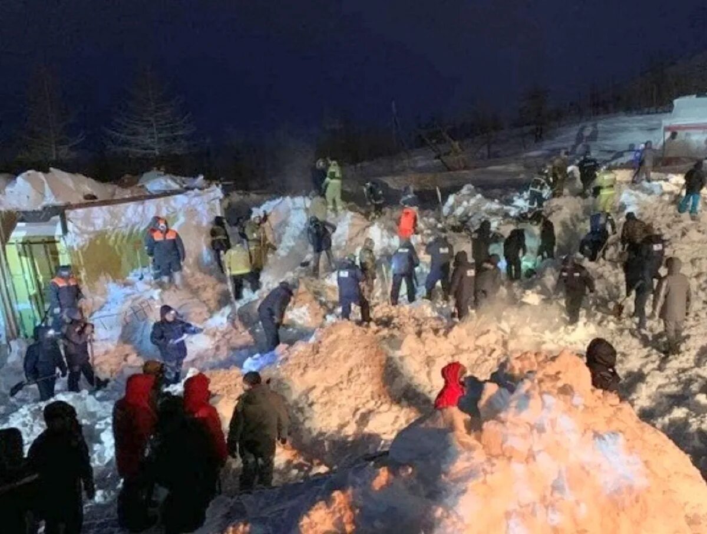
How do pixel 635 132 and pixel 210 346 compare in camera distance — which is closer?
pixel 210 346

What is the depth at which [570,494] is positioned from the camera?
16.1 ft

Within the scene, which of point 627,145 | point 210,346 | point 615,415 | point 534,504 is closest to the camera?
point 534,504

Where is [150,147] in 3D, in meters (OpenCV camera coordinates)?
(-12.52, -7.39, 43.38)

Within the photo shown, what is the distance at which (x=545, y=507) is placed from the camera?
484 centimetres

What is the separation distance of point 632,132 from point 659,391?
3028 cm

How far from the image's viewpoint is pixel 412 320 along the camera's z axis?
12008 millimetres

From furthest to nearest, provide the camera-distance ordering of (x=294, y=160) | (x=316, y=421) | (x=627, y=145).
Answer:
(x=294, y=160) > (x=627, y=145) > (x=316, y=421)

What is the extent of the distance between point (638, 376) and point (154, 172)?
13.2 meters

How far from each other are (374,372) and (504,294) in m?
3.50

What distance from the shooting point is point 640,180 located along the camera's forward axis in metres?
16.2

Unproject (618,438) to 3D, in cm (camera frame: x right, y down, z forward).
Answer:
(199, 129, 528)

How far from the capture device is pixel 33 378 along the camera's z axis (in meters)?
10.6

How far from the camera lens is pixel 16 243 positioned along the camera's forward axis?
14266mm

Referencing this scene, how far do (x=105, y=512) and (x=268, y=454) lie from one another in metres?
2.26

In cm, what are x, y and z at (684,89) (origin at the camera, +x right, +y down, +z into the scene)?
(3057, -1642, 6500)

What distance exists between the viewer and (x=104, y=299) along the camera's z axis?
1510 centimetres

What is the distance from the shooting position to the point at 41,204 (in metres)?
14.8

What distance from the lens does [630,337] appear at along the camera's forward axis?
11219 millimetres

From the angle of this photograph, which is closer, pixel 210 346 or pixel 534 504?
pixel 534 504

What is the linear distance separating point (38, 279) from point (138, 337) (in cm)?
261

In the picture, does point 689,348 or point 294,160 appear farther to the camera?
point 294,160

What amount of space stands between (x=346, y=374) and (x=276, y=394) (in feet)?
9.37
